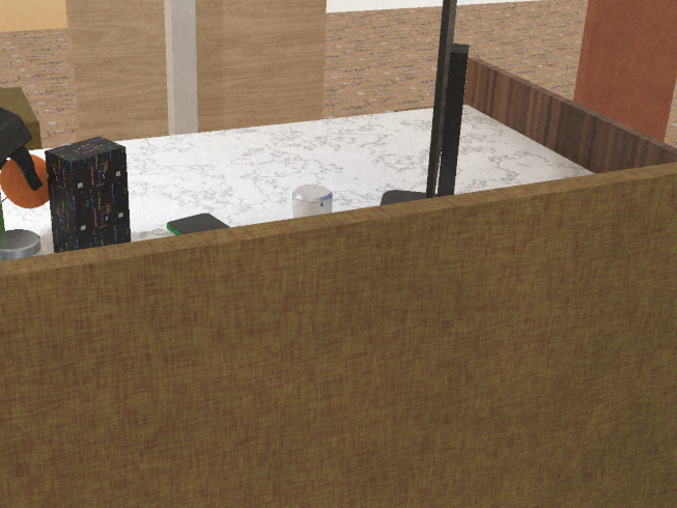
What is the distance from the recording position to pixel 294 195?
121.7 centimetres

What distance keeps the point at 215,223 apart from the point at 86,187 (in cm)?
22.6

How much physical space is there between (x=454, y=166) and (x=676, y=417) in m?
0.63

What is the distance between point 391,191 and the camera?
1564 mm

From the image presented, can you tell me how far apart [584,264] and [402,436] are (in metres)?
0.19

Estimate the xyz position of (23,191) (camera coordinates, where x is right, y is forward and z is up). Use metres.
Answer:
(-0.430, 1.278, 0.086)

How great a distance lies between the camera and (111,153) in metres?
1.28

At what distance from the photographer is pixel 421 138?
6.039ft

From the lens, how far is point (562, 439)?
0.79 m

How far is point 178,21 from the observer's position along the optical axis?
8.900 feet

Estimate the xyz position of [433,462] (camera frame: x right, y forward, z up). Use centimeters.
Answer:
(7.4, 73.9, -16.2)

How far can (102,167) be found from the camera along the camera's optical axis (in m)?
1.27

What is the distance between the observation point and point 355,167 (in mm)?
1684

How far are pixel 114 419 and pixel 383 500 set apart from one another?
0.780 feet

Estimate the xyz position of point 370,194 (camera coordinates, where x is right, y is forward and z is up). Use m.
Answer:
(0.054, 1.574, 0.100)

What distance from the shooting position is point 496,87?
76.56 inches
